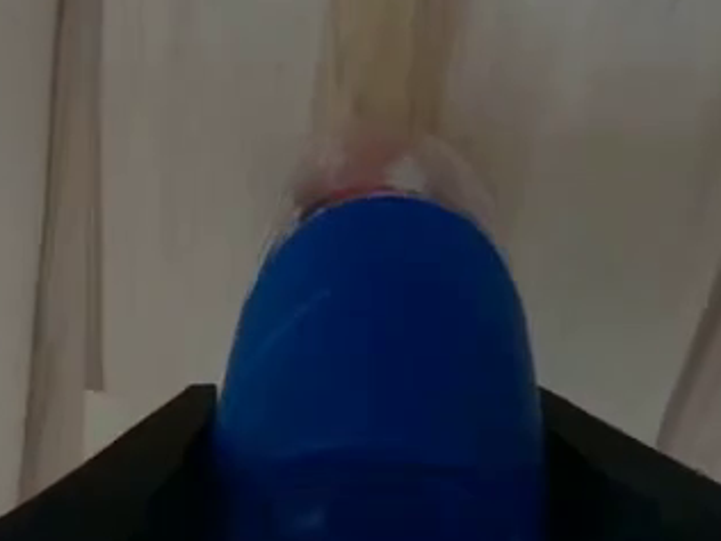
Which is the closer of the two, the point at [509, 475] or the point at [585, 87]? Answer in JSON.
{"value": "point at [509, 475]"}
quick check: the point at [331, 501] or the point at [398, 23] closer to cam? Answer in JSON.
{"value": "point at [331, 501]"}
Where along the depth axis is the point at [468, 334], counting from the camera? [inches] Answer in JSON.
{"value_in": 3.2}
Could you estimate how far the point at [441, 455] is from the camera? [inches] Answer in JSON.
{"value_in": 3.0}
